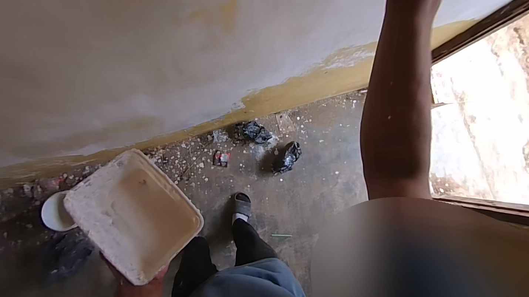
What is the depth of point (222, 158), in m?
1.355
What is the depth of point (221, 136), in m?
1.345
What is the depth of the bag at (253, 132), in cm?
135.0
